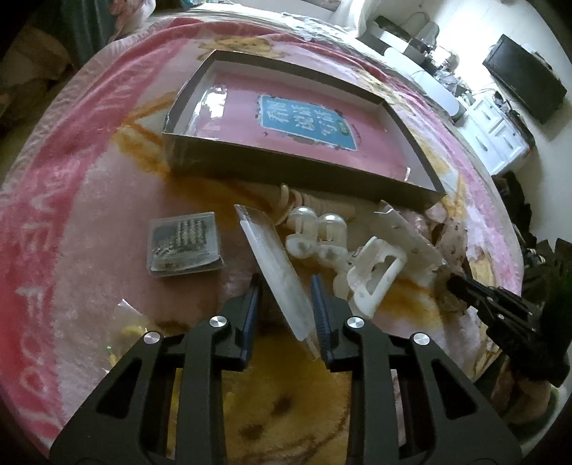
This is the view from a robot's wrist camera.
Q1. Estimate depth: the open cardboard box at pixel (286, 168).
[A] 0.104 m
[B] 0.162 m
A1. [B] 0.162 m

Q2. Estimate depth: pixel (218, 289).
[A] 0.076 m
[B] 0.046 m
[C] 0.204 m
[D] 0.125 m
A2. [D] 0.125 m

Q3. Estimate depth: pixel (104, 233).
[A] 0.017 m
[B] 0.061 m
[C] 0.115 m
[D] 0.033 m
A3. [C] 0.115 m

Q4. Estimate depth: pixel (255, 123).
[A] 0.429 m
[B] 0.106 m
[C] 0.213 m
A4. [C] 0.213 m

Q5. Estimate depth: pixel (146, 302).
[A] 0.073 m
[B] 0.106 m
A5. [B] 0.106 m

